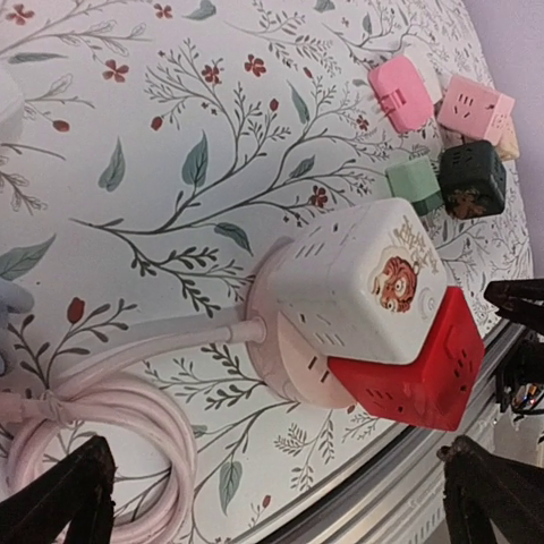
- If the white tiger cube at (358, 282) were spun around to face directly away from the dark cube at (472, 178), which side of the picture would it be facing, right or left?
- left
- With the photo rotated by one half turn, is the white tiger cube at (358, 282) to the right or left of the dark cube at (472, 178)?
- right
